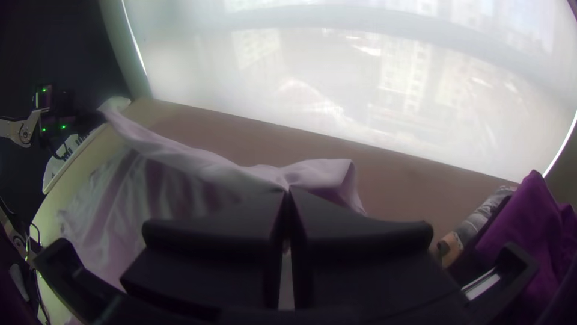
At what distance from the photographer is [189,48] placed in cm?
65.5

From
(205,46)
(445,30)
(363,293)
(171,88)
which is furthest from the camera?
(171,88)

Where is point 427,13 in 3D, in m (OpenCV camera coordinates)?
(0.278, -0.251, 0.290)

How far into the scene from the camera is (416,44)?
1.137 ft

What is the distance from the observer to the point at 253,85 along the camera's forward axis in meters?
0.635

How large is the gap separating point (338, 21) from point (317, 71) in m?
0.143

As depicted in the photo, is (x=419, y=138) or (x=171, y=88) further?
(x=171, y=88)

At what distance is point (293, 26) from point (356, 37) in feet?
0.506

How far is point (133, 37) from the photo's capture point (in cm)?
77.9

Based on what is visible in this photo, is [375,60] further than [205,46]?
No

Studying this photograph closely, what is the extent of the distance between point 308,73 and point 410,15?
0.299m

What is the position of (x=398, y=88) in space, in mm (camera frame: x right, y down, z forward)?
(258, -116, 428)

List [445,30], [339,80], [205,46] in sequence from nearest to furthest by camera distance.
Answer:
[445,30]
[339,80]
[205,46]

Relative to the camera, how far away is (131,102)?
62.6cm

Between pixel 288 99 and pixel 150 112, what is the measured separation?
0.432 m

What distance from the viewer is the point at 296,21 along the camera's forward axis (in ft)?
1.450

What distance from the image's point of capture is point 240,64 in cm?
60.3

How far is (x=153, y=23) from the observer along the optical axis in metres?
0.647

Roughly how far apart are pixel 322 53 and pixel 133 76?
1.274 metres

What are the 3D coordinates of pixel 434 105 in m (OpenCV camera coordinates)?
(0.347, -0.078, 0.402)

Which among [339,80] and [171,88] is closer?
[339,80]

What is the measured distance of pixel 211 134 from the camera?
0.402 m

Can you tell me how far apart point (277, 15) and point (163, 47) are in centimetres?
59.6
